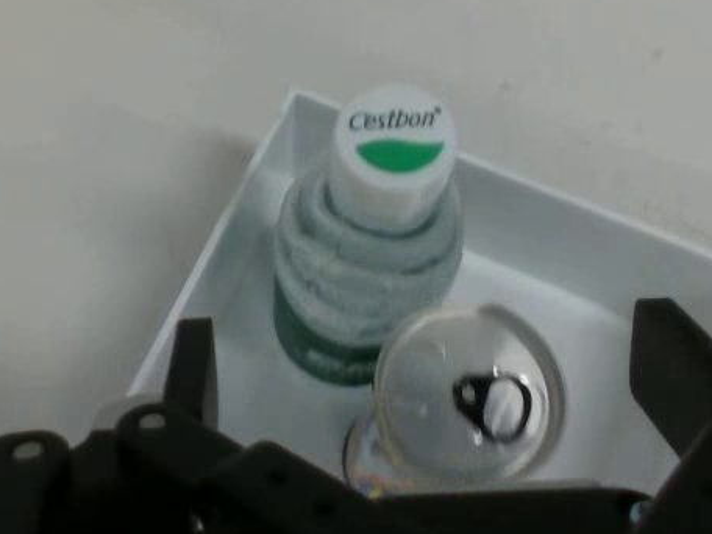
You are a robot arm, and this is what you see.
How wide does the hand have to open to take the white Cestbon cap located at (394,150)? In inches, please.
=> 1.1 inches
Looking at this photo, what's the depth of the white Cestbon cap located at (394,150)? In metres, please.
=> 0.218 metres
